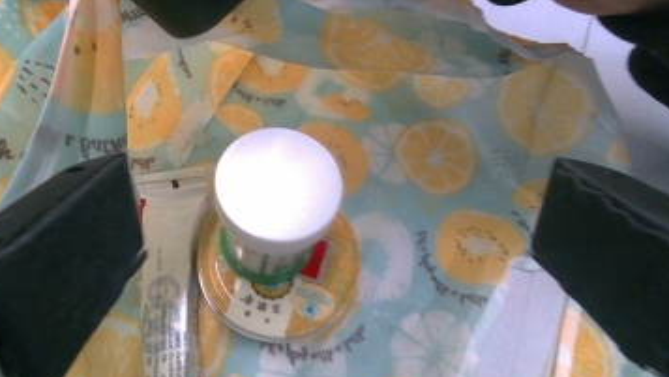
> Does the white-capped jar measure wider than 1.9 centimetres across? Return a boolean.
True
> Depth of the cloth seen at [445, 105] from the viewer? Answer in centimeters.
24.4 centimetres.
> From the camera, how far is the white-capped jar? Answer in centimeters.
12.8 centimetres.
